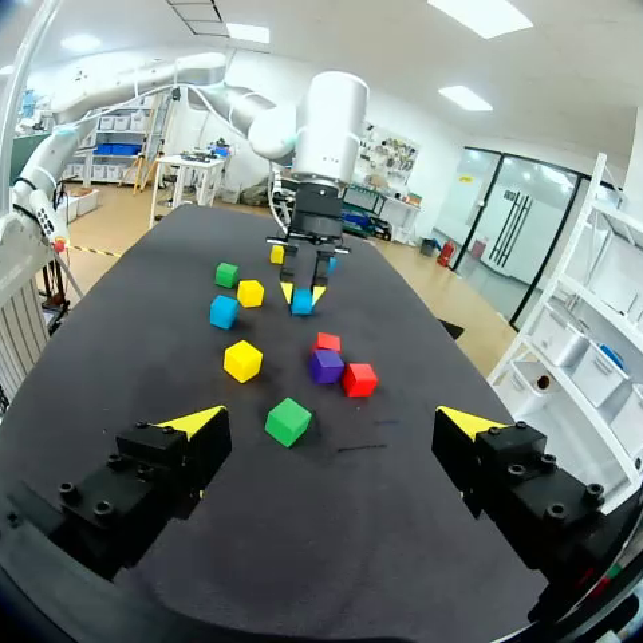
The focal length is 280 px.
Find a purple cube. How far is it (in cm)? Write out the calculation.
Pixel: (326, 362)
Edges: (310, 367), (343, 367)
Size in pixels = 343 - 310 = 33 px
True size ≈ 4.1 cm
Depth = focal length · true size / size in pixels = 280 · 4.1 / 33 = 34.8 cm
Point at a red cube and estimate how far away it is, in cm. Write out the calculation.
Pixel: (358, 375)
Edges: (342, 381), (378, 381)
Size in pixels = 378 - 342 = 36 px
True size ≈ 4.4 cm
Depth = focal length · true size / size in pixels = 280 · 4.4 / 36 = 34.2 cm
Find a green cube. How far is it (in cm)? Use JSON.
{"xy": [287, 422], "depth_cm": 23.8}
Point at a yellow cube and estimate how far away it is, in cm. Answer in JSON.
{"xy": [243, 361], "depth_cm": 28.3}
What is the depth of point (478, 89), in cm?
245.4
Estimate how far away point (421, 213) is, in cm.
505.5
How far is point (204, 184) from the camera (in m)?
2.170
